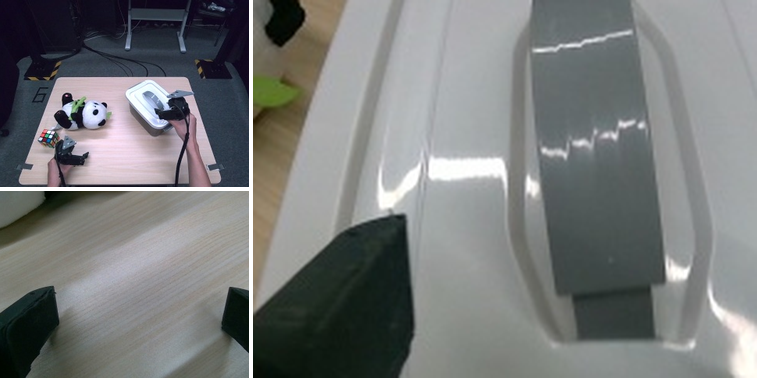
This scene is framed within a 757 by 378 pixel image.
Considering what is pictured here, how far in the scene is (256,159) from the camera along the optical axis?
331 mm

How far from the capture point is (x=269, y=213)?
0.307m

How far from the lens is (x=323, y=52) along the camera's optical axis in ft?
1.256

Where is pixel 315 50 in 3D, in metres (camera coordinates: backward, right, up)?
(-0.384, -0.128, 0.094)

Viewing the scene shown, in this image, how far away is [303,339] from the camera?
0.224 ft

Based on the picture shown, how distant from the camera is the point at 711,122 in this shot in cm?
25.5

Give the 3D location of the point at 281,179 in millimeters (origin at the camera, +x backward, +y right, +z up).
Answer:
(-321, -126, 5)

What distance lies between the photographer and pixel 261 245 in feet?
0.971

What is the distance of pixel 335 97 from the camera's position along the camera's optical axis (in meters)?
0.273

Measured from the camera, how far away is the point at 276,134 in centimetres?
34.1

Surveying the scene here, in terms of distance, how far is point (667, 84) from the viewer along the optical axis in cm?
27.1
